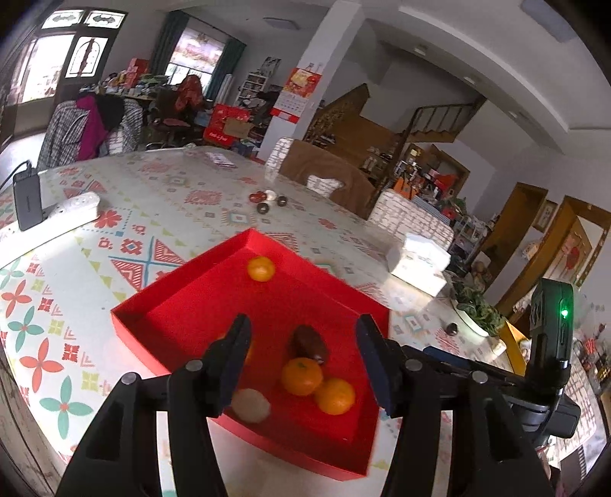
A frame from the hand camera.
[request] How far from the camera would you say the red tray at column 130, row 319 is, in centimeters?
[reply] 15.7 cm.
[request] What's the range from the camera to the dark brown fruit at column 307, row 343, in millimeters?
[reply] 211 mm.
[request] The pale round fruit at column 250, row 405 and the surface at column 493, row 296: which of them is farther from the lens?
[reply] The surface at column 493, row 296.
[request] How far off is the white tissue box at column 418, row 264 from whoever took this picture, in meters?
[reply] 0.460 m.
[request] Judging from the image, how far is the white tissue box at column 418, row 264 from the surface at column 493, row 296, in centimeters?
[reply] 299.0 cm.
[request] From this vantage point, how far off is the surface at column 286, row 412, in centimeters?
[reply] 16.5 cm.
